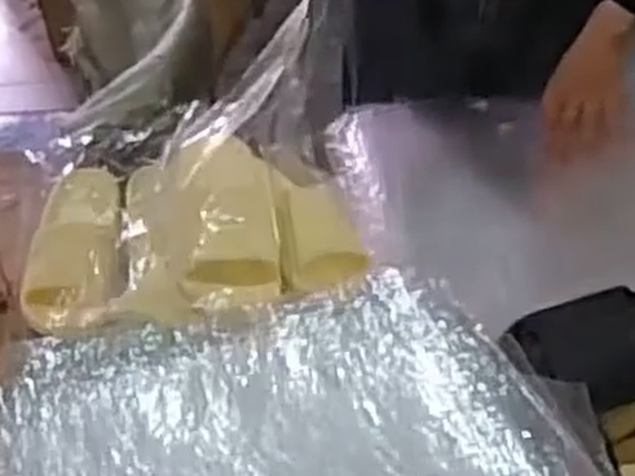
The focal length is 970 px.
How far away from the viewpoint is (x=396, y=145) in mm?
1267

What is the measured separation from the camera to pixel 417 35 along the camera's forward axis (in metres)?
1.297

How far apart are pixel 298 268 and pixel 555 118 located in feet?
1.397

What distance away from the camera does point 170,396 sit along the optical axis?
65.5 centimetres

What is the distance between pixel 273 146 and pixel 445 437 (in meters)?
0.576

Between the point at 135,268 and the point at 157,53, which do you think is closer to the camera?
the point at 135,268

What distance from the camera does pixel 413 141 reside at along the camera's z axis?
4.175 feet

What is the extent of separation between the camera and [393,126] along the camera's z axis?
1.302 meters

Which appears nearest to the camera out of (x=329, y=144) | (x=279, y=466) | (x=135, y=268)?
(x=279, y=466)

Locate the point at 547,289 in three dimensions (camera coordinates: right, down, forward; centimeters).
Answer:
(23.4, 5.3, 100.9)

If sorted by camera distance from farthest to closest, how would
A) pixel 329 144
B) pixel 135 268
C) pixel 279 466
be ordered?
pixel 329 144 → pixel 135 268 → pixel 279 466

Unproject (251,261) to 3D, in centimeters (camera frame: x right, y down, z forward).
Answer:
(-6.8, 2.5, 97.9)

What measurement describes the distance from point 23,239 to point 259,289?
348 millimetres

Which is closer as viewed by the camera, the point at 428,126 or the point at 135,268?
the point at 135,268

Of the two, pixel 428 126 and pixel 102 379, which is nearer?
pixel 102 379

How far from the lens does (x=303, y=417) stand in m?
0.652

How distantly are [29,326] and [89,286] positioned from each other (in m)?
0.081

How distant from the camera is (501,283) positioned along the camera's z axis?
102.8 centimetres

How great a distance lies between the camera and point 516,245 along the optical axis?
43.13 inches

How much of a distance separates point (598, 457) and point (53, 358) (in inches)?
14.87

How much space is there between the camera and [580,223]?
1.113 metres

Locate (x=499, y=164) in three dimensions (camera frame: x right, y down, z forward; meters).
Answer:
(0.224, -0.090, 1.227)

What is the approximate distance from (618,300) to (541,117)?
42.7 cm
